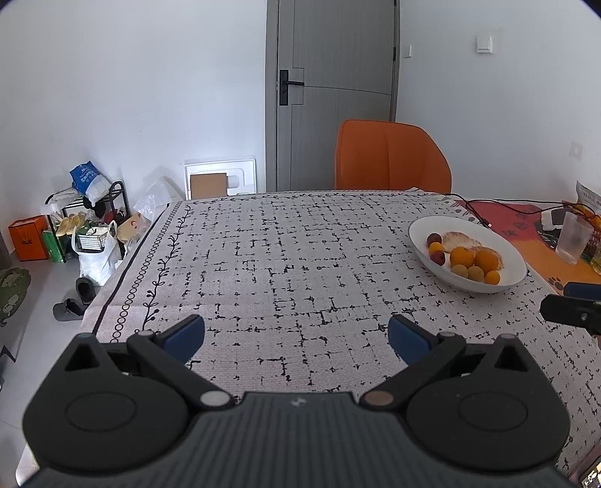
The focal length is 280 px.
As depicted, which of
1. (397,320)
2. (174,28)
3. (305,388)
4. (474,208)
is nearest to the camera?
(397,320)

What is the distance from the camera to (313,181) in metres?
1.824

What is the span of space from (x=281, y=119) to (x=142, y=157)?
36.66 inches

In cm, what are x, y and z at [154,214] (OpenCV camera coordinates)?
(-84.9, -21.3, 149.1)

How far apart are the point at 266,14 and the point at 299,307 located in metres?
1.751

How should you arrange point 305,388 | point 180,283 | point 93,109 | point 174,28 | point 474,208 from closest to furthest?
1. point 305,388
2. point 180,283
3. point 474,208
4. point 174,28
5. point 93,109

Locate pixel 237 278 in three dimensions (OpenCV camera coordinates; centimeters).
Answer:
(-7.6, 3.5, 34.3)

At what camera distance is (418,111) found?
1.406 m

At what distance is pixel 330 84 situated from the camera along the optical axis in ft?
4.973

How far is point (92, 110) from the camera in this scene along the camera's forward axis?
4.222 ft

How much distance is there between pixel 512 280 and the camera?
31.7 cm

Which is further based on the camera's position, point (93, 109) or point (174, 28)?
point (93, 109)

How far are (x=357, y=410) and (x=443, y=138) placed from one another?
1531mm

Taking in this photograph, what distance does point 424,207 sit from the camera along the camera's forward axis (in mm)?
567

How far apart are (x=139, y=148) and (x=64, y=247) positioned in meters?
0.954

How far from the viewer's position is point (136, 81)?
128.3cm

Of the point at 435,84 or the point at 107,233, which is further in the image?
the point at 107,233

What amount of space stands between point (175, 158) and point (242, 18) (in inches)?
39.35

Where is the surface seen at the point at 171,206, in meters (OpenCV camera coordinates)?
(-0.274, -0.095, 0.555)

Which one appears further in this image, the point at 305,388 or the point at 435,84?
the point at 435,84

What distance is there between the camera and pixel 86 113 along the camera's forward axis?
1282 mm

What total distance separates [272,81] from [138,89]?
2.776 feet

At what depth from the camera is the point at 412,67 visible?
1341mm
